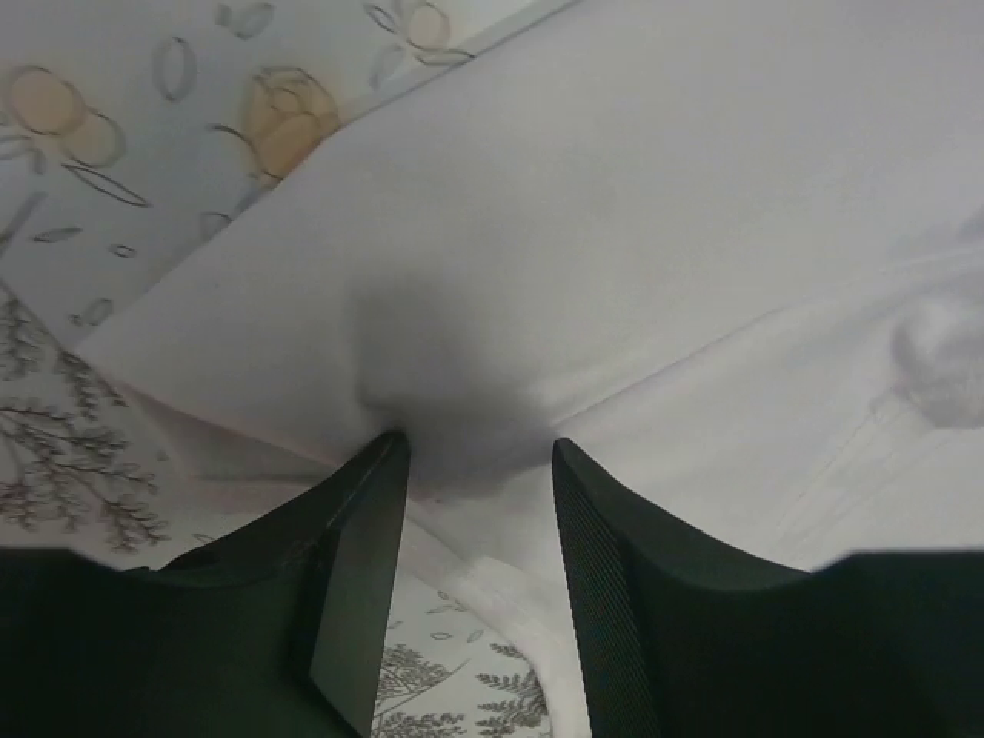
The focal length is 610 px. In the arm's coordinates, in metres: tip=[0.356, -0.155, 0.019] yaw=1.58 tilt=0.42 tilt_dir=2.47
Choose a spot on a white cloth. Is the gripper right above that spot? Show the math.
White cloth: at (517, 262)
Where the gripper would land: (467, 431)
Error right in the image ~ 0.011 m
Error up in the image ~ 0.045 m
Image right, in the arm's axes = (cos(yaw), sin(yaw)) = (cos(1.58), sin(1.58)) = (-0.009, 1.000)
Image up, in the arm's axes = (-sin(yaw), cos(yaw)) = (-1.000, -0.009)
Move = error right * image right + error up * image up = 0.011 * (-0.009, 1.000) + 0.045 * (-1.000, -0.009) = (-0.045, 0.011) m
Goal = tip + move = (0.356, -0.155) + (-0.045, 0.011) = (0.311, -0.144) m
Length of the move = sqrt((-0.045)**2 + 0.011**2) = 0.046 m
Lined up (within 0.02 m)? 0.046 >= 0.02, so no
